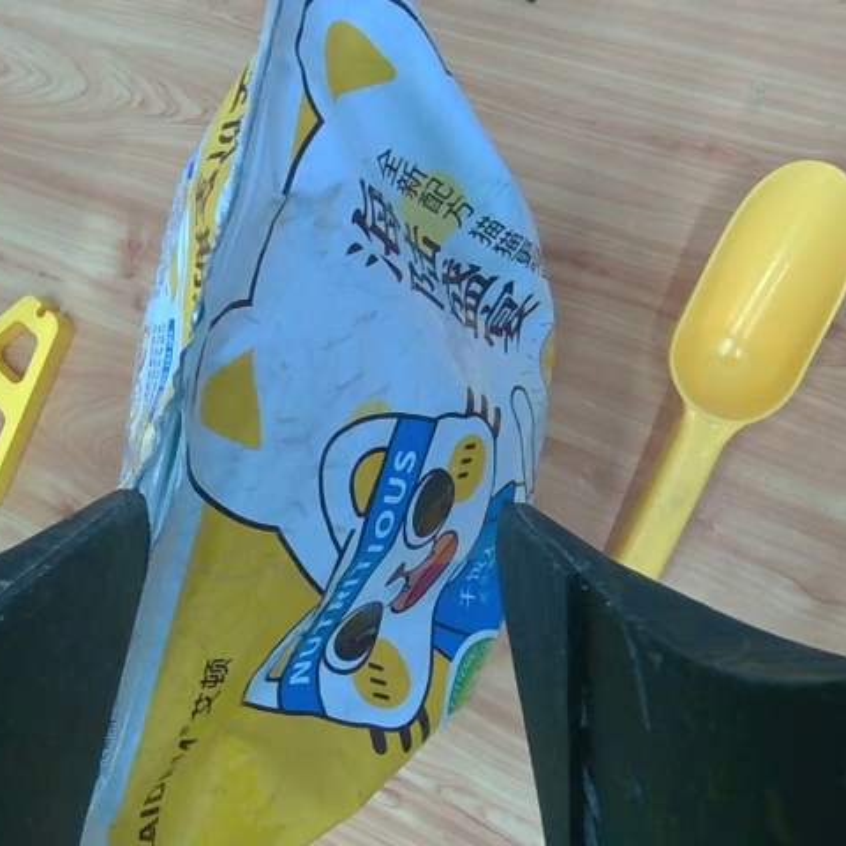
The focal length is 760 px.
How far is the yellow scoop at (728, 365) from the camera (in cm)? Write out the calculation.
Real size ≈ 5.8 cm
Edges: (674, 338), (790, 396)
Size in pixels = sqrt((790 - 674)^2 + (396 - 338)^2) = 130 px
Distance = focal length * real size / size in pixels = 760 * 5.8 / 130 = 33.9 cm
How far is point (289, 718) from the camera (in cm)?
22.2
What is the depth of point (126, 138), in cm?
48.7
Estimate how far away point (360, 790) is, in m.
0.224
